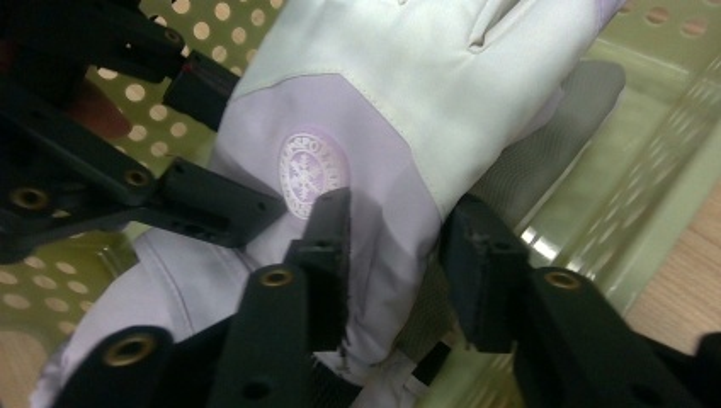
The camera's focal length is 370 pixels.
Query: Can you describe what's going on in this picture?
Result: Black gripper fingers are reaching around a white and lavender fabric item with a round emblem on it. The item lies in a light green plastic basket with holes, along with something grey and textured. A light wood-like surface shows at the edges.
Query: Calculate the distance from the badge at (310, 170) to the spot at (383, 135). (Unit: cm) Round it. Digits only.
Result: 2
Query: How far off is the badge at (310, 170) from whoever took this picture (cm)? Round it. Digits only.
Result: 10
Query: Compute the depth of the spot at (383, 135) in camera coordinates. (Unit: cm) Round it. Digits only.
Result: 9
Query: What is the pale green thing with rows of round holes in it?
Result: A plastic basket
